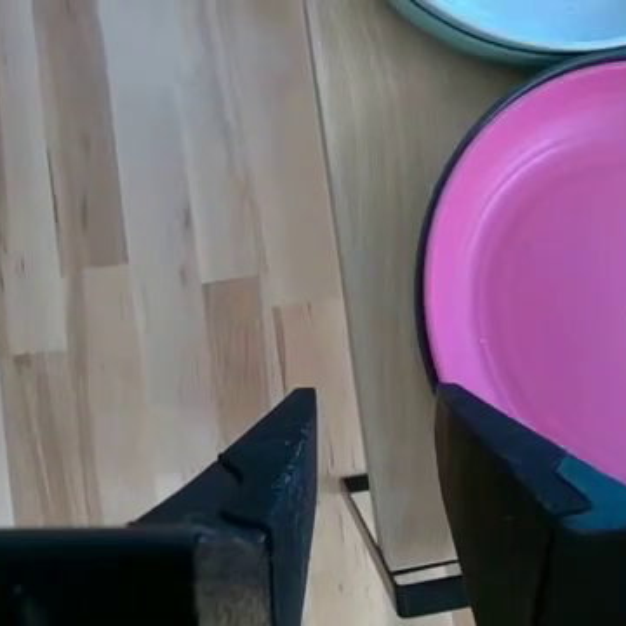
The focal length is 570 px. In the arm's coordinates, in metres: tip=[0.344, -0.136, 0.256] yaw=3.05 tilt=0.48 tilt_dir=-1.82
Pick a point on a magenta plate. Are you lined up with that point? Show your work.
Magenta plate: pixel (611, 298)
Going straight down, the gripper lands at: (306, 389)
Gap right in the picture ≈ 0.112 m
Gap up in the picture ≈ 0.038 m
Picture right, in the arm's axes = (cos(yaw), sin(yaw)) = (cos(3.05), sin(3.05)) = (-0.996, 0.091)
Picture up, in the arm's axes = (-sin(yaw), cos(yaw)) = (-0.091, -0.996)
Move = gap right × picture right + gap up × picture up = 0.112 × (-0.996, 0.091) + 0.038 × (-0.091, -0.996) = (-0.115, -0.028) m
New position = tip + move = (0.344, -0.136) + (-0.115, -0.028) = (0.229, -0.164) m
Length of the move = √((-0.115)² + (-0.028)²) = 0.118 m
Lined up (within 0.02 m)? 0.118 ≥ 0.02, so no
